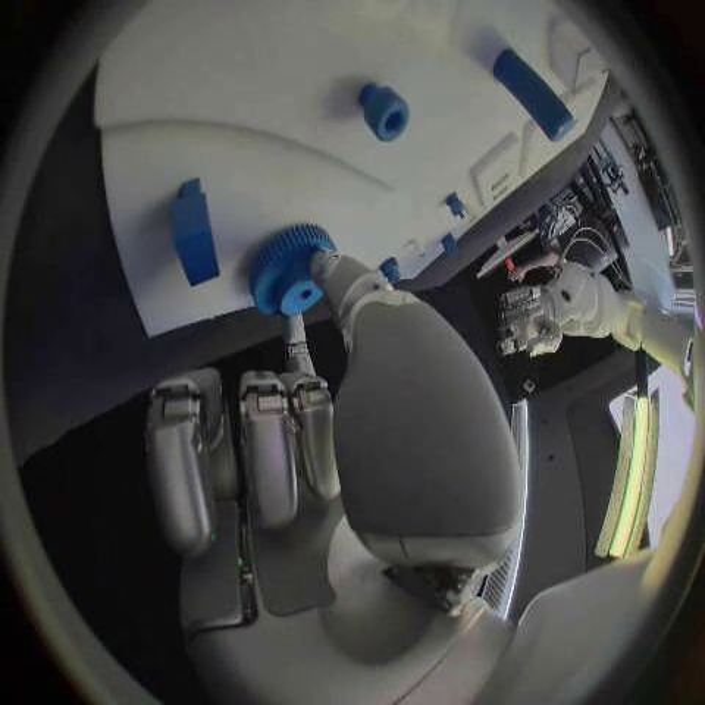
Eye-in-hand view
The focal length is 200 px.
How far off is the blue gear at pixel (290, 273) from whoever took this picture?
120 mm

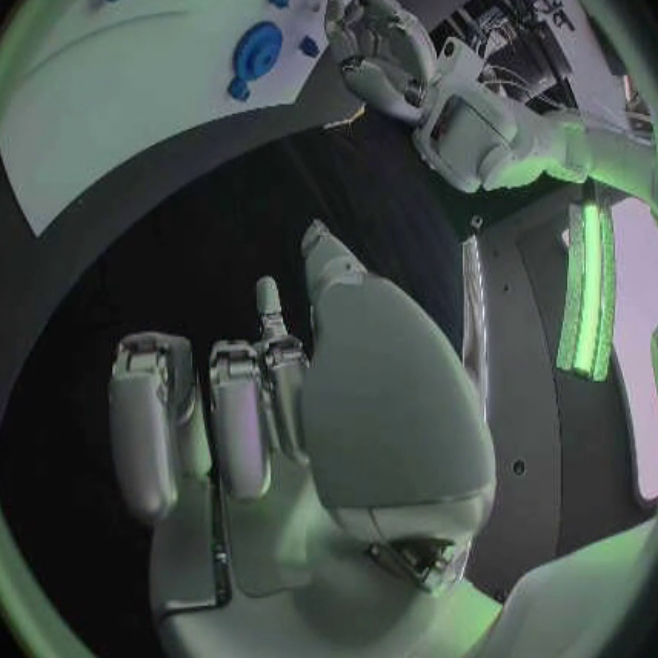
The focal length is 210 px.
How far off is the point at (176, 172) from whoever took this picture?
204 mm

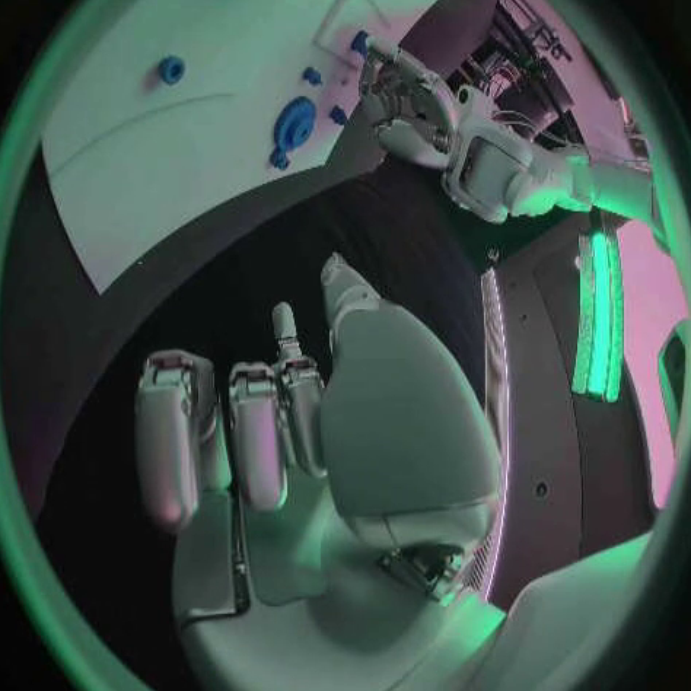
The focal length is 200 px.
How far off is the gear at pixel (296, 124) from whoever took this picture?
167 mm

